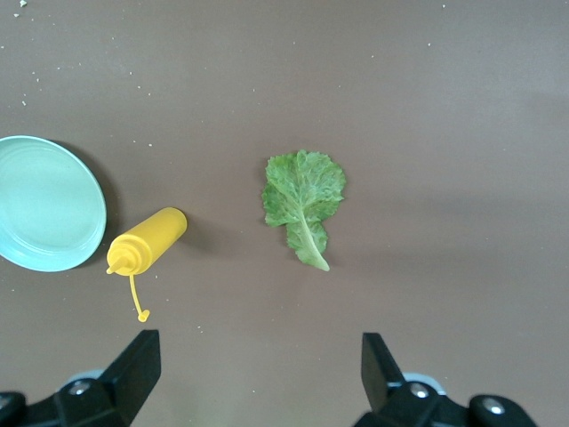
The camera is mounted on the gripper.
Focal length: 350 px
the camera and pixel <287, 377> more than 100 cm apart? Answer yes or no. No.
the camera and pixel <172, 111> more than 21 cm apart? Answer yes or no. Yes.
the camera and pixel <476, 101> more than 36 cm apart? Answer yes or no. Yes.
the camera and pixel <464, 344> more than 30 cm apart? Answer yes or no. Yes.
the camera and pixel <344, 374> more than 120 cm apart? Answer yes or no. No.
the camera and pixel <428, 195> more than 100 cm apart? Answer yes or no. No.
